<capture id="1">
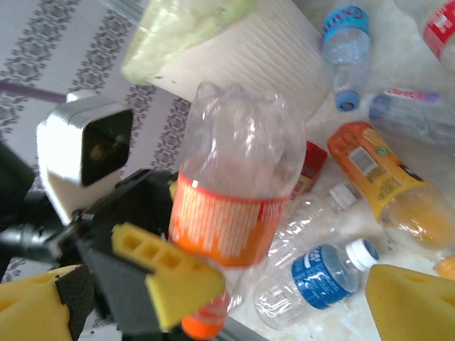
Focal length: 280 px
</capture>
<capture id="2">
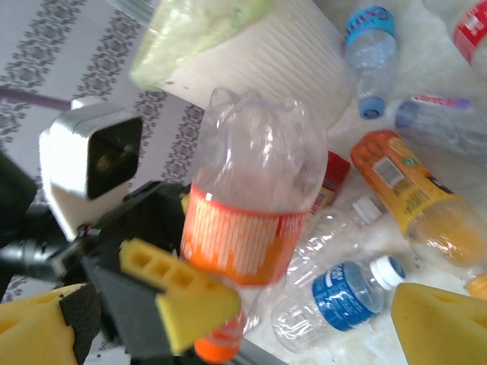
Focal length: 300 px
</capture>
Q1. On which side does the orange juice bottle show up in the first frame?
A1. Right

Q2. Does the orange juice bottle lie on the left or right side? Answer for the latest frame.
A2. Right

